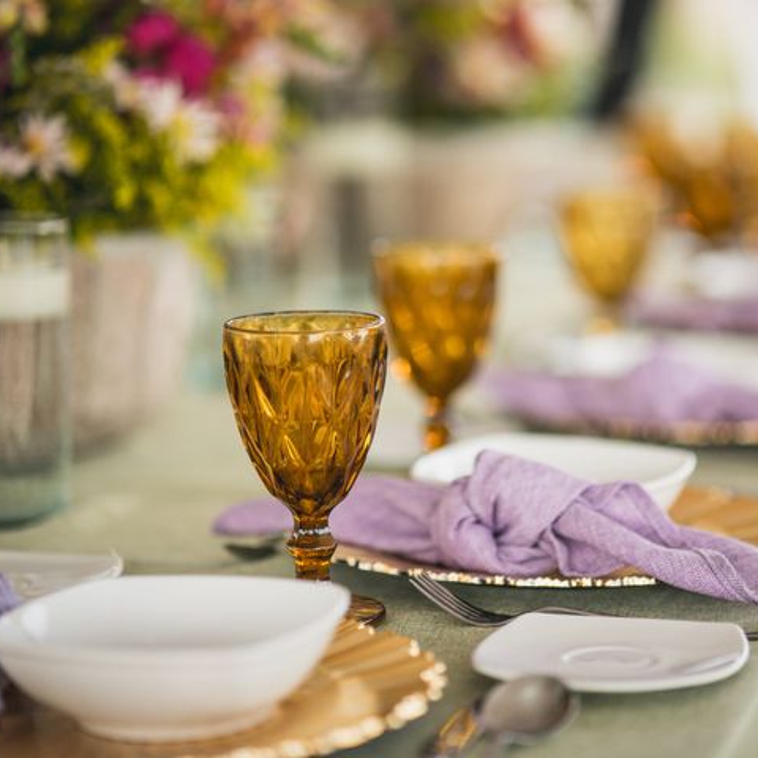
Operator: In the actual world, the amber glass goblet @ <307, 416> is how far from the white ceramic bowl @ <169, 649>? (Unit: meters)
Robot: 0.18 m
Operator: Compare the gold rimmed plate @ <684, 510> with the white ceramic bowl @ <169, 649>: which one is closer to the camera?
Robot: the white ceramic bowl
Operator: Find which of point <229, 150> and the amber glass goblet @ <307, 416> lies farther from the camera.
Robot: point <229, 150>
Operator: How far does the silver fork @ <502, 618> lie from the point of view of this shot? (Unit: meters)
Robot: 1.32 m
Operator: How far does the camera sit from point <258, 401>? (Unit: meters)
Robot: 1.28 m
Operator: What distance separates the lavender cloth napkin @ <547, 531> from the camera? (Unit: meters)
Robot: 1.36 m
Operator: Please tell me whether point <450, 646> or point <37, 515> is farther from the camera.
Robot: point <37, 515>
